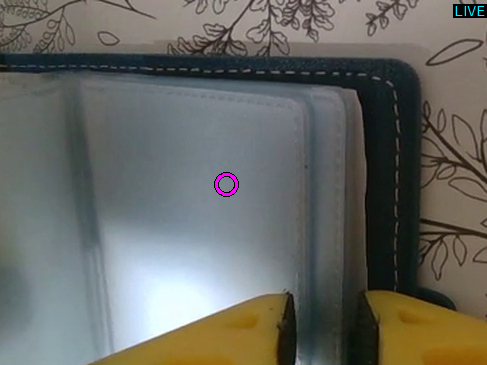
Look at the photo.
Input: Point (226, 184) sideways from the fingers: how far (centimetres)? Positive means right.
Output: -1.9
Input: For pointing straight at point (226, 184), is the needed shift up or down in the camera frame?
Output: up
